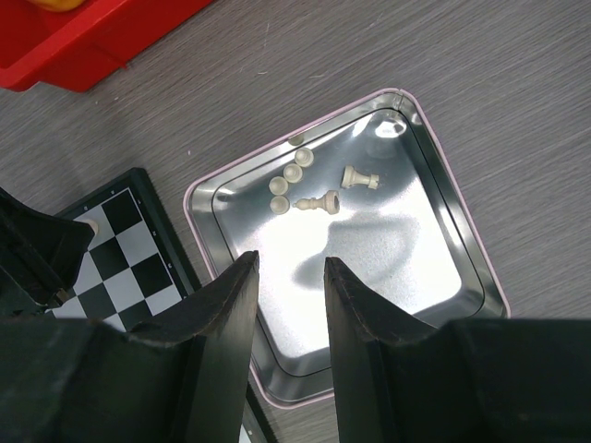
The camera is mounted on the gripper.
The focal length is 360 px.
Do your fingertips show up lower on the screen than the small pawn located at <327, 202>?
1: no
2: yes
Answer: 2
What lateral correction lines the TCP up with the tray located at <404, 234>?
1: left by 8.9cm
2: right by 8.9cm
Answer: 2
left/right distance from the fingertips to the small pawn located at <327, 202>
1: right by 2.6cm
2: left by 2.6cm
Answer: 1
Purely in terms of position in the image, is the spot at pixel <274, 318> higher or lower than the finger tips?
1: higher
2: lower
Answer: 2
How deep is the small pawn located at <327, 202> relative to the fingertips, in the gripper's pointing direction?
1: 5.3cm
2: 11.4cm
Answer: 2
